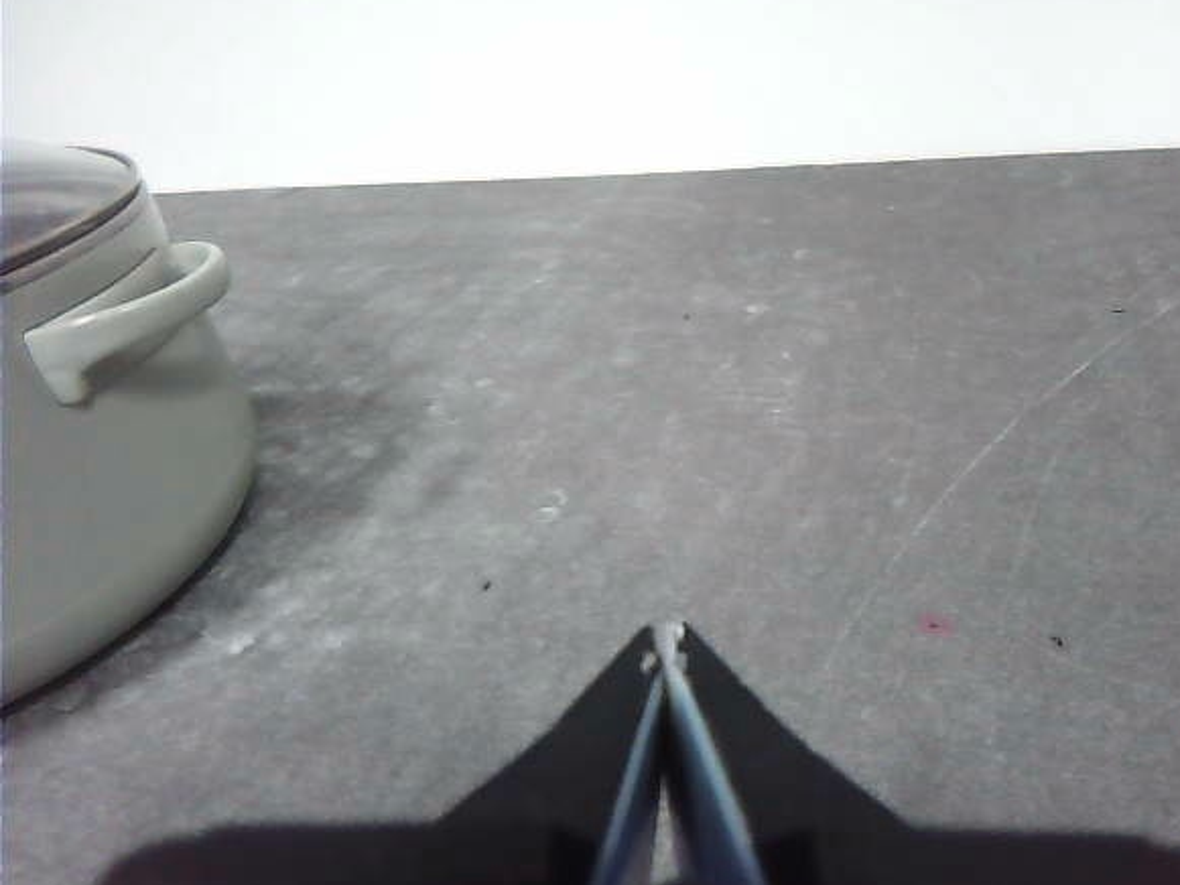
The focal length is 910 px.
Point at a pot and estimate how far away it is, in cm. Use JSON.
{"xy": [102, 455], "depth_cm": 29.0}
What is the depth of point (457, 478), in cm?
40.3
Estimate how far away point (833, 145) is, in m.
0.74
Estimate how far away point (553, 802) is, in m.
0.08
